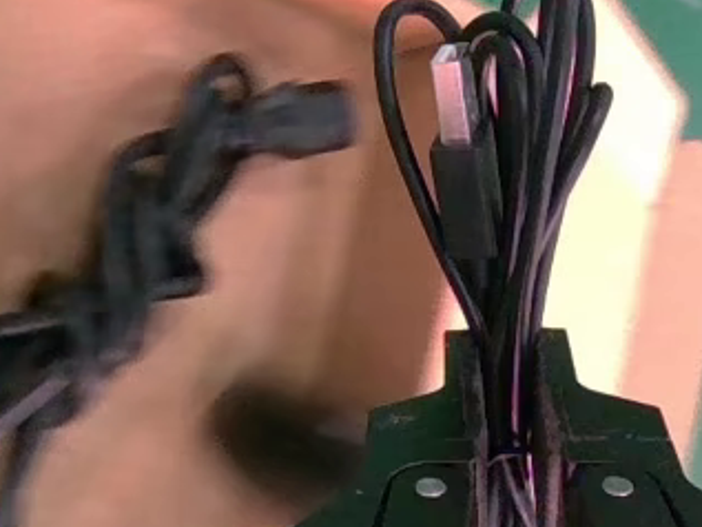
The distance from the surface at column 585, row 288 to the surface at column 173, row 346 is 8 inches.
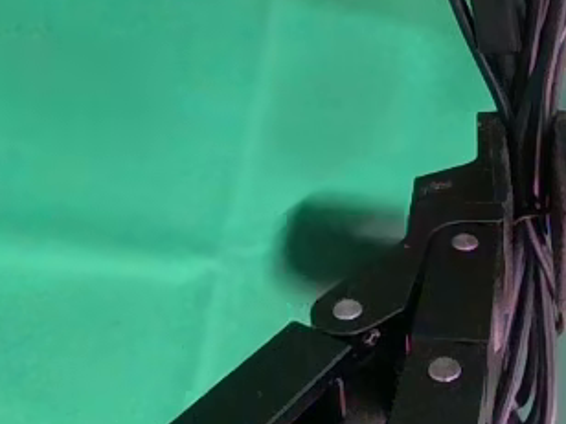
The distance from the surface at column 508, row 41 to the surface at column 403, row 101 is 12 inches.
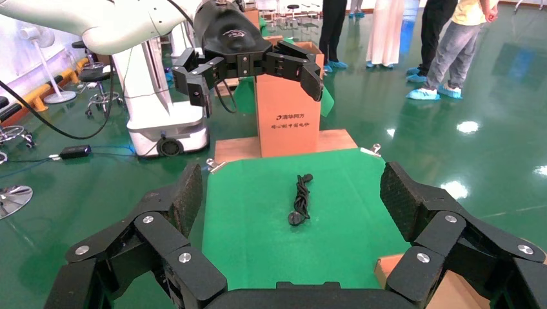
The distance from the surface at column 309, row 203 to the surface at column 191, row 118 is 54 inches.
